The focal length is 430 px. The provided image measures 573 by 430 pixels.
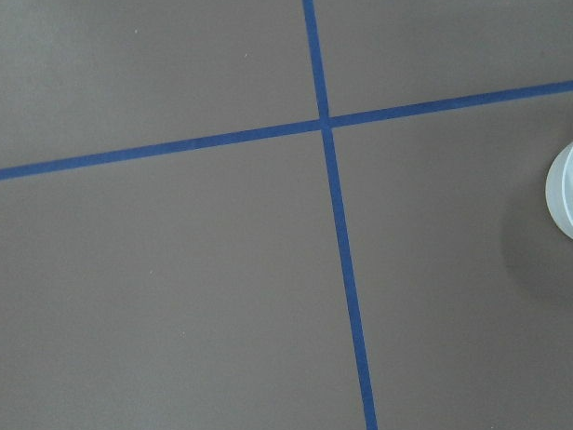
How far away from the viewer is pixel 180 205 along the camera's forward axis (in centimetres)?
39.6

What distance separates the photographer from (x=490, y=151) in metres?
0.387

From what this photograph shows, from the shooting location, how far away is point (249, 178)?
395 millimetres

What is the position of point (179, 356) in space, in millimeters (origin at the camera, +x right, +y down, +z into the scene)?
(-96, 128, 390)

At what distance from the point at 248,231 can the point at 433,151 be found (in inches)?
7.13

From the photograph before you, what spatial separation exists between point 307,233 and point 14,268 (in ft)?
0.885

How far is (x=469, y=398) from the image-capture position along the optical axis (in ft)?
1.257

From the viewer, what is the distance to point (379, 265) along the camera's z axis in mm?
389

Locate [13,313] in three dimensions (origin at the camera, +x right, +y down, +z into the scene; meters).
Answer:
(-0.249, 0.090, 0.395)

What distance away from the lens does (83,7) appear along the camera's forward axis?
40.4 cm

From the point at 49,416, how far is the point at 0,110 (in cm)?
28.5

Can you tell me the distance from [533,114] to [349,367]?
0.925 ft

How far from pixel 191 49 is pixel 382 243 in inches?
9.84

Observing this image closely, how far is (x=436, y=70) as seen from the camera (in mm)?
391

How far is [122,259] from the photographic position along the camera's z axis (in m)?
0.395

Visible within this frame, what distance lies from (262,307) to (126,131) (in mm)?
204

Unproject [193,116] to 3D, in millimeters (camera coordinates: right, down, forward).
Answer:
(-86, -90, 399)

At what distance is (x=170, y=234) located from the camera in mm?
395
